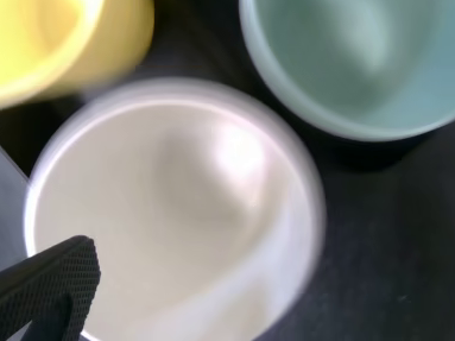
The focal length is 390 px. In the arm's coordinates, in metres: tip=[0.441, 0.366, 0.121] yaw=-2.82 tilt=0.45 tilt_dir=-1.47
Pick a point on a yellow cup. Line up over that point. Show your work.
Yellow cup: at (30, 0)
Spot straight below the gripper: (269, 194)
Gap right in the image ≈ -0.107 m
Gap up in the image ≈ 0.084 m
Image right, in the arm's axes = (cos(yaw), sin(yaw)) = (cos(-2.82), sin(-2.82)) = (-0.949, -0.316)
Image up, in the arm's axes = (-sin(yaw), cos(yaw)) = (0.316, -0.949)
Move = gap right × image right + gap up × image up = -0.107 × (-0.949, -0.316) + 0.084 × (0.316, -0.949) = (0.128, -0.046) m
New position = tip + move = (0.441, 0.366) + (0.128, -0.046) = (0.569, 0.320) m
Distance to move = √(0.128² + (-0.046)²) = 0.136 m
Lined up to begin with (within 0.02 m)? 0.136 ≥ 0.02, so no
